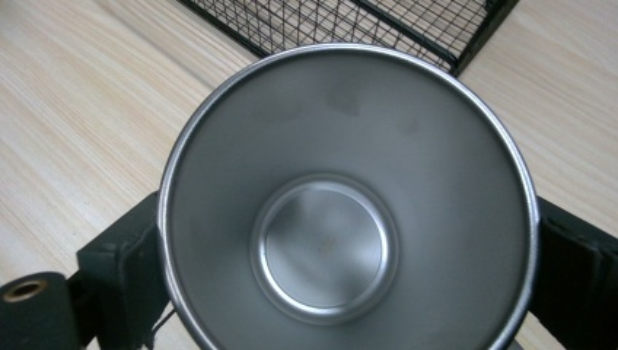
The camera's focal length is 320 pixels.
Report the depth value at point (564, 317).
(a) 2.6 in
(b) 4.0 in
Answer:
a
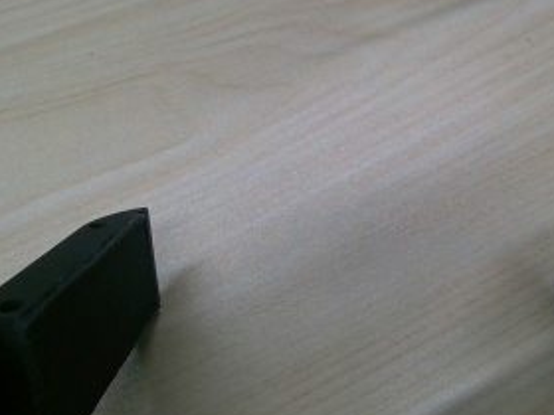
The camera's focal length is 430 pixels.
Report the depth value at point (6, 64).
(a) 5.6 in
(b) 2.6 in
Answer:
a
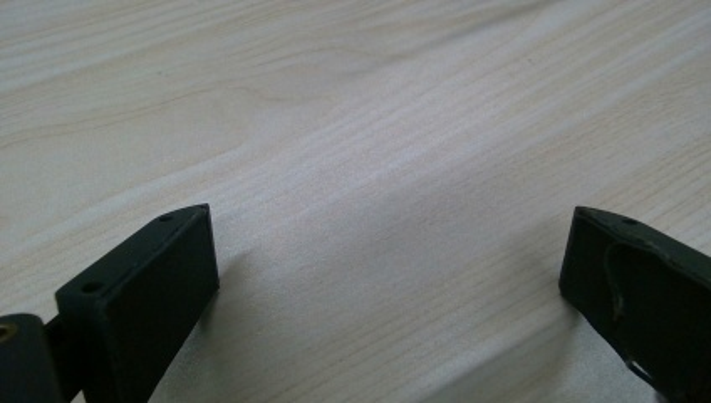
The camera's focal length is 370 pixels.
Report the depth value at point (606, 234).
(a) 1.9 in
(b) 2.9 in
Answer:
b
